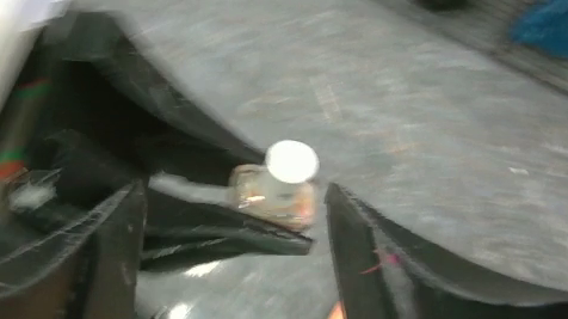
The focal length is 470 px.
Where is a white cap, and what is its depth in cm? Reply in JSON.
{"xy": [289, 159], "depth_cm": 15.6}
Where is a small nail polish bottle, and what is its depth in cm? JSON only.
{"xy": [276, 191], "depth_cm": 17.4}
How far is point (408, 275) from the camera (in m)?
0.08
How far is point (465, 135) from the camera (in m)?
0.54
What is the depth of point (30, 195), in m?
0.13
